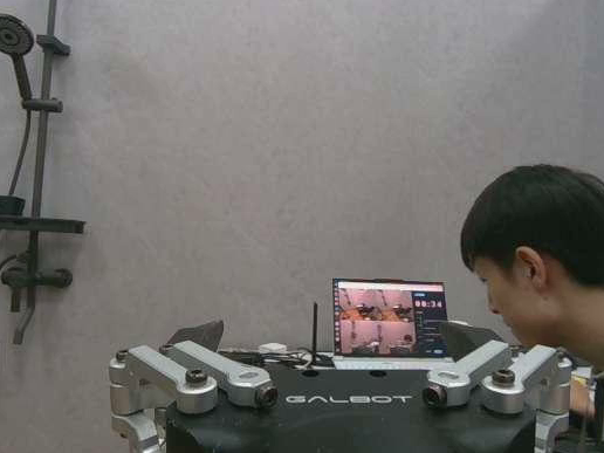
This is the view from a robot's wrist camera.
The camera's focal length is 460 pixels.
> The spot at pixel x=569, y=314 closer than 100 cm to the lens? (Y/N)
Y
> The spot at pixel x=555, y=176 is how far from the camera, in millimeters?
The spot at pixel x=555, y=176 lies at roughly 601 mm from the camera.
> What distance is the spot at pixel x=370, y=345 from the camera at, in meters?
Along the camera's viewing axis, the spot at pixel x=370, y=345 is 1.289 m out.
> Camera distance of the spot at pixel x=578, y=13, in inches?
The distance between the lens and the spot at pixel x=578, y=13 is 63.8 in.
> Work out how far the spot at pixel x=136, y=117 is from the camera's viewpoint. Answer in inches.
Along the camera's viewing axis, the spot at pixel x=136, y=117 is 58.1 in out.
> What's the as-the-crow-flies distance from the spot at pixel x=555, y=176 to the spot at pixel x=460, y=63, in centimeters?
The actual distance between the spot at pixel x=555, y=176 and the spot at pixel x=460, y=63 is close to 111.9 cm.
